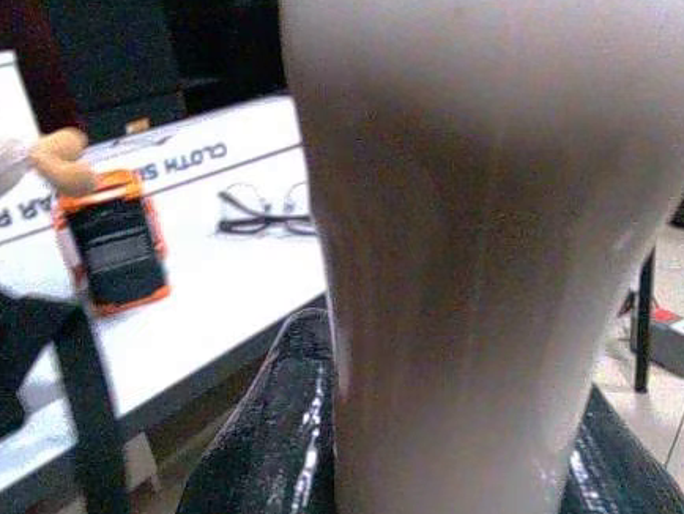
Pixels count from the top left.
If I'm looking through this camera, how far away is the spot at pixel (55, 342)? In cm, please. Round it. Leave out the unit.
33
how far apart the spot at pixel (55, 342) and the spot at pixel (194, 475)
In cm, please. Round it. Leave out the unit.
30
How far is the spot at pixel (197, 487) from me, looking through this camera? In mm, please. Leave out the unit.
60
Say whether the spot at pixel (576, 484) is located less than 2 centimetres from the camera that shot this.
No.
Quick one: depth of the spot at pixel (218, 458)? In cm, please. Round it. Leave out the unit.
6
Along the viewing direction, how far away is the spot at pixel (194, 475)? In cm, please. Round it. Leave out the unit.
6
